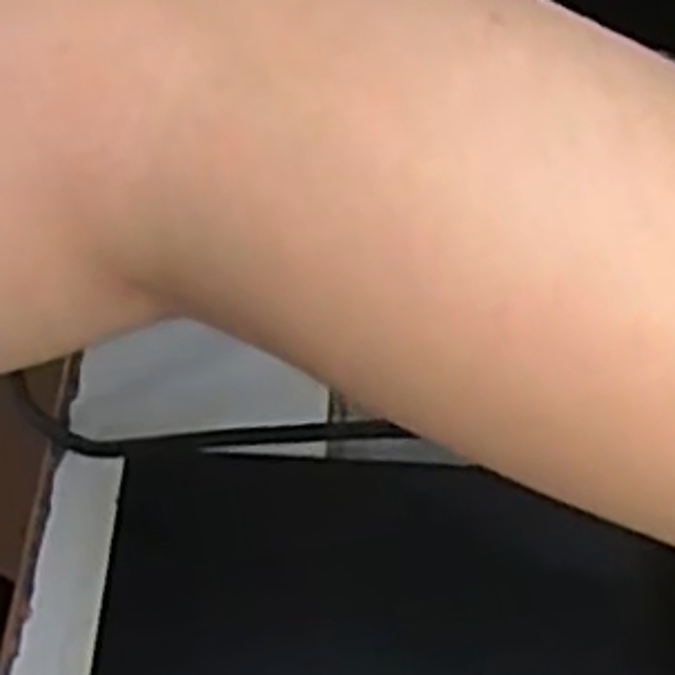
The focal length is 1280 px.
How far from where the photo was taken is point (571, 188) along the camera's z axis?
0.648ft

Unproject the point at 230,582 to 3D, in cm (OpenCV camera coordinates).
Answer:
(-3.1, 7.0, 38.0)

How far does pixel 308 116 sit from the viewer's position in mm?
197

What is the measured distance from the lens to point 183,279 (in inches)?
8.53

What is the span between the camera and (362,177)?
0.198 meters

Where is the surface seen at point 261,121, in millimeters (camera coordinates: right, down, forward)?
(-12, -34, 197)

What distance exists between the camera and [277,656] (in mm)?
369

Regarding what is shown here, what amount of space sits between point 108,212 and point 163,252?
0.48 inches

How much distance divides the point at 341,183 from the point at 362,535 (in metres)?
0.204

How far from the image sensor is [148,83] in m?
0.194

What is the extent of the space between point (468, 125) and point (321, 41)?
2.7cm

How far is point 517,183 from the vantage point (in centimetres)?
19.6

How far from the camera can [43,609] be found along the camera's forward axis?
14.58 inches

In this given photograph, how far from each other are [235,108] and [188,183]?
0.046 feet

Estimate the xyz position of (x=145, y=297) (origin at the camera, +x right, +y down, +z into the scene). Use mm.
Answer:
(-34, -8, 230)

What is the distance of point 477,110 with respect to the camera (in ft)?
0.644
